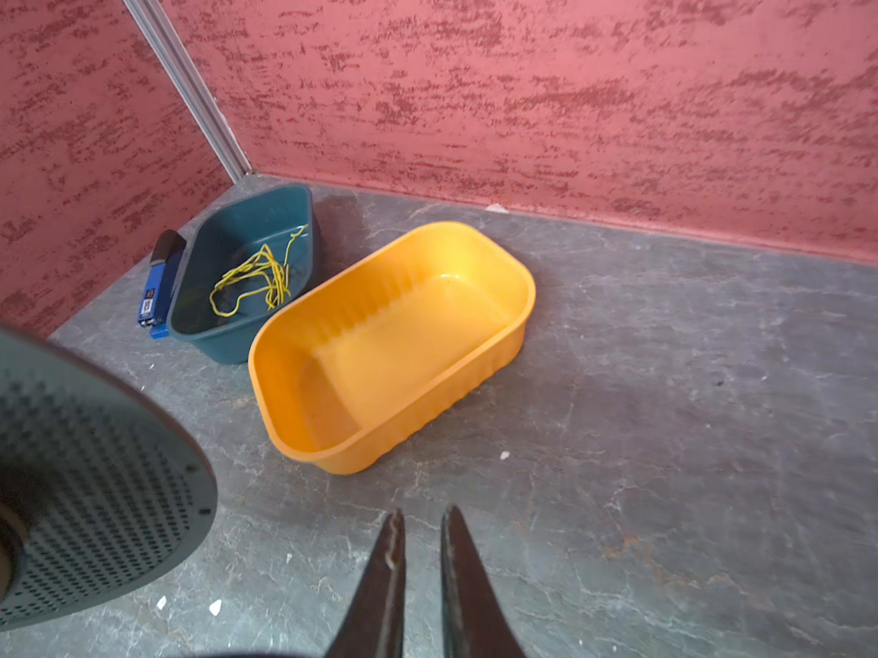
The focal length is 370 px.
Which direction should the gripper move sideways to line up with the yellow tray at (367, 357)? Left.
Say left or right: where is the grey perforated spool at (16, 419) relative to the gripper in the picture? Left.
In comparison to the yellow tray at (367, 357), how is the grey perforated spool at (16, 419) placed relative to the camera: closer or farther? Closer.
